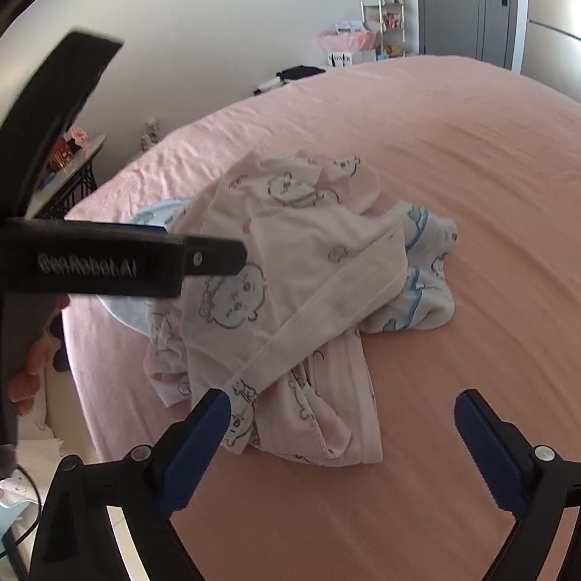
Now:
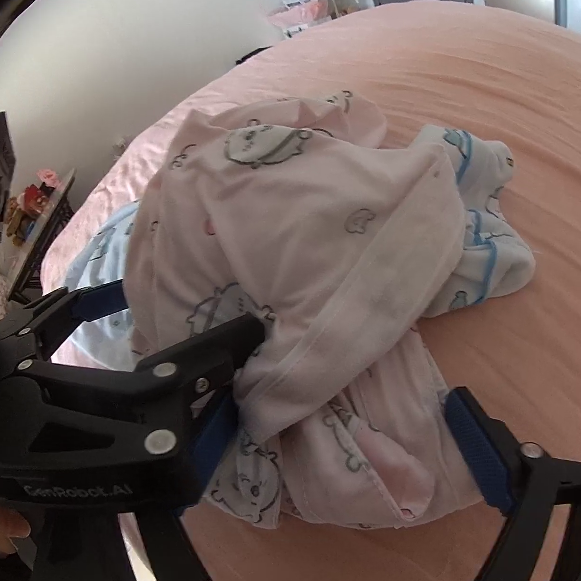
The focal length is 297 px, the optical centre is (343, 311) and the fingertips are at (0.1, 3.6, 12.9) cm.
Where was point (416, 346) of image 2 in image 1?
[357, 348]
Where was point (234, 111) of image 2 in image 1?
[277, 161]
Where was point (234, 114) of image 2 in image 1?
[277, 163]
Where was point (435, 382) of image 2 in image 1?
[365, 373]
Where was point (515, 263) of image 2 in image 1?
[434, 308]
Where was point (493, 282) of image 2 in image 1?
[416, 318]
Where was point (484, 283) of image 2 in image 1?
[409, 316]
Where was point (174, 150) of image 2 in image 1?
[232, 175]
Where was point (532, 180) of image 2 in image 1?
[480, 253]
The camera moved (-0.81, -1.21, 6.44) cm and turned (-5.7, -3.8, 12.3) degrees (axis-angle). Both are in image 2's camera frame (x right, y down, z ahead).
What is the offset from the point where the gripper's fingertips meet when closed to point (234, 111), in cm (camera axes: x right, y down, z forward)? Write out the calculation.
In image 1: (277, 161)
Lens distortion: too large to triangulate
Depth ≈ 11.8 cm
Right of the camera ≈ -5.6 cm
Down from the camera ≈ -10.1 cm
Offset = (right, down, depth) - fingertips = (-5.6, -10.1, 11.8) - (0.1, 3.6, 12.9) = (-5.7, -13.7, -1.1) cm
Between the fingers? no
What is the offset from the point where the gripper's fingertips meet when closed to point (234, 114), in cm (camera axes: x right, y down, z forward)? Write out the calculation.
In image 1: (277, 163)
Lens distortion: too large to triangulate
Depth ≈ 11.8 cm
Right of the camera ≈ -5.5 cm
Down from the camera ≈ -10.0 cm
Offset = (right, down, depth) - fingertips = (-5.5, -10.0, 11.8) - (0.1, 3.6, 12.9) = (-5.6, -13.6, -1.1) cm
Between the fingers? no
